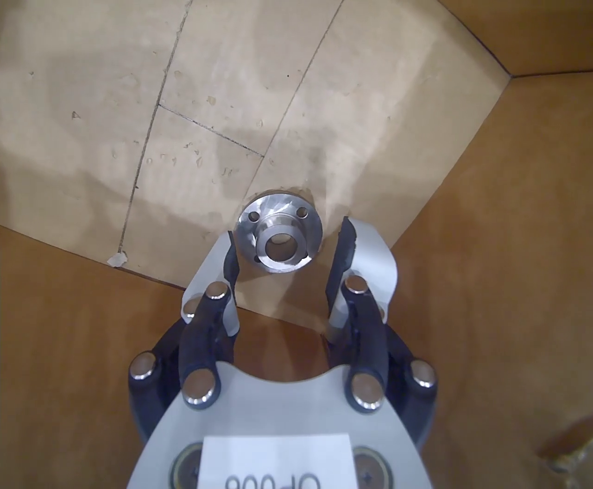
<question>distance camera the point at (91, 164)</question>
<answer>13.4 centimeters</answer>
<question>distance camera the point at (192, 184)</question>
<answer>14.4 centimeters</answer>
<question>distance camera the point at (310, 137)</question>
<answer>13.7 centimeters</answer>
<question>distance camera the point at (261, 170)</question>
<answer>14.3 centimeters</answer>
<question>distance camera the point at (155, 19)</question>
<answer>10.7 centimeters</answer>
<question>distance camera the point at (215, 169)</question>
<answer>14.1 centimeters</answer>
<question>Estimate how far from the lens the point at (232, 166) is.</question>
<answer>14.1 centimeters</answer>
